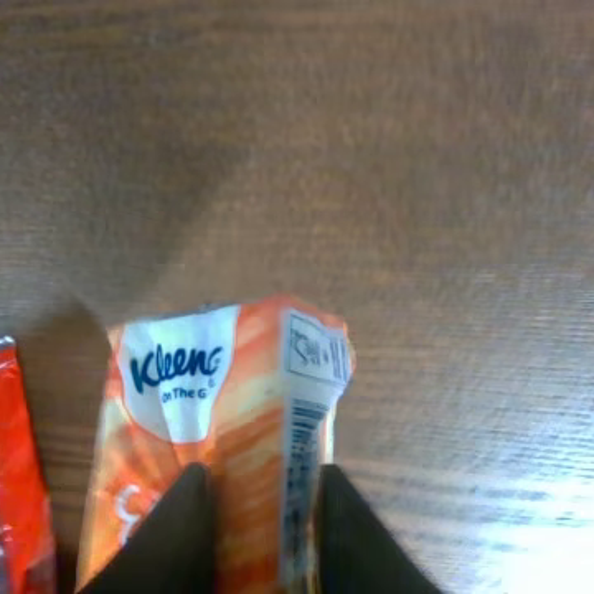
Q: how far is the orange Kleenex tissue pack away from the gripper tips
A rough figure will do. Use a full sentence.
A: The separation between the fingertips and the orange Kleenex tissue pack measures 25 mm.
